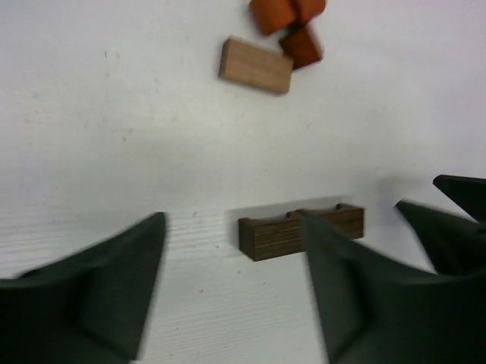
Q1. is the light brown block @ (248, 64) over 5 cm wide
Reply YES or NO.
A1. NO

